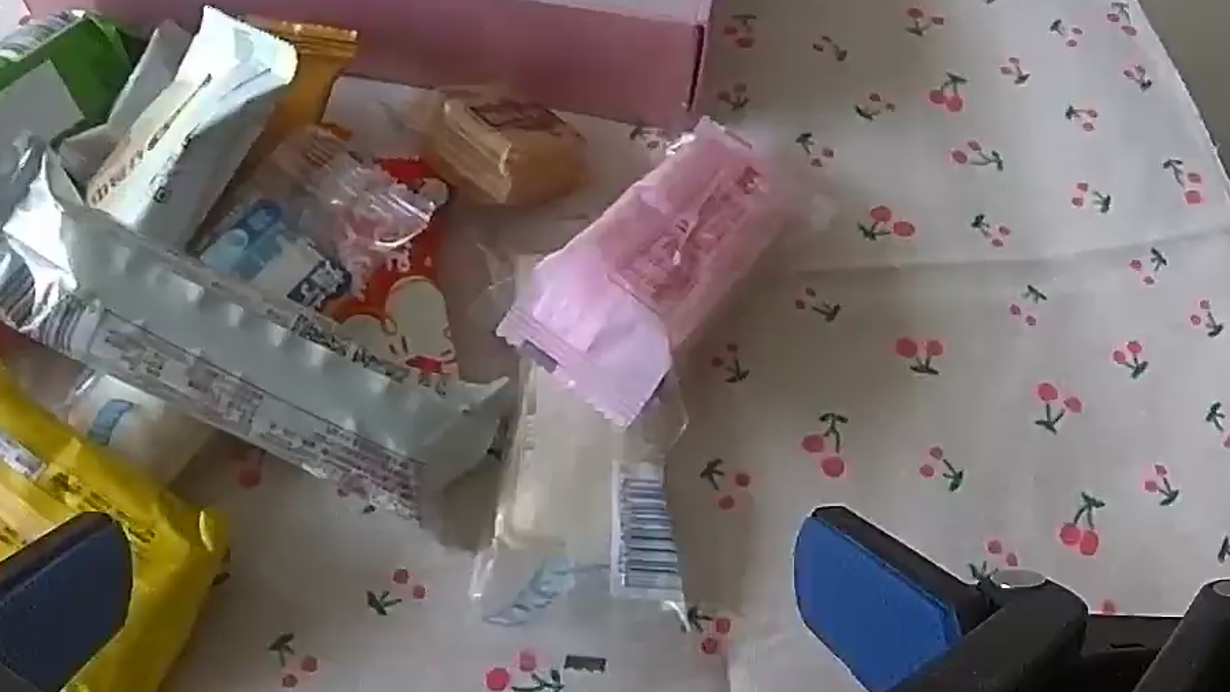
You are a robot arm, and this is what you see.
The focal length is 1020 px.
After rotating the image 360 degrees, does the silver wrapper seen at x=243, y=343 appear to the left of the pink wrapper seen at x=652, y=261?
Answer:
yes
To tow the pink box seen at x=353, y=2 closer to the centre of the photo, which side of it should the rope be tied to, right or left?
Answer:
right
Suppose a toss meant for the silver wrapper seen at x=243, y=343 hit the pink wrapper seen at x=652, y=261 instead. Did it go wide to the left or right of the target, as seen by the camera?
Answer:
right
